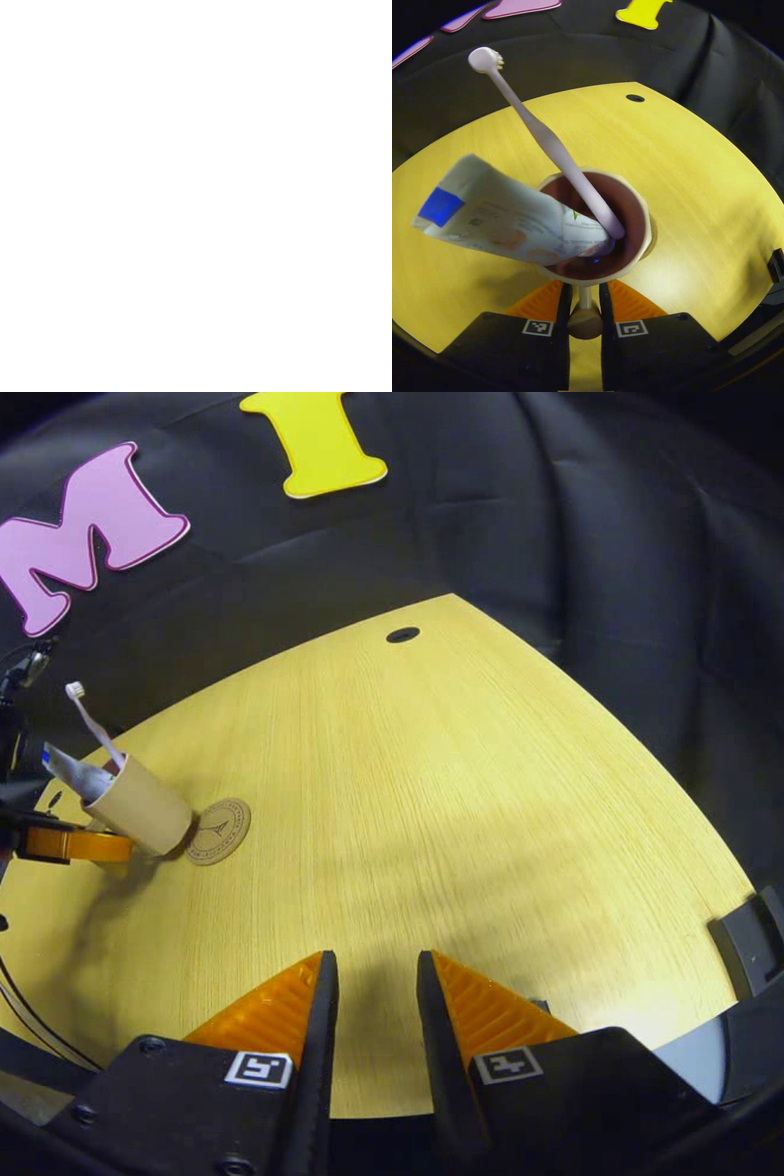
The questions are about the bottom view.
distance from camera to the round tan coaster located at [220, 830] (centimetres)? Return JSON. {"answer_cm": 37.6}
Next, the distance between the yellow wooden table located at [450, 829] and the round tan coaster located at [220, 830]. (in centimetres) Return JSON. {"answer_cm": 24.7}
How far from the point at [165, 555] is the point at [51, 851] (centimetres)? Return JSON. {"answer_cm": 54.0}
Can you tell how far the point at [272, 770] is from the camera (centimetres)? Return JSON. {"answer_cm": 42.2}
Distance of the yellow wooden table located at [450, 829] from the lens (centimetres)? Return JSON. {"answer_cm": 29.3}
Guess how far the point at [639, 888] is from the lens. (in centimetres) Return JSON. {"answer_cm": 20.8}
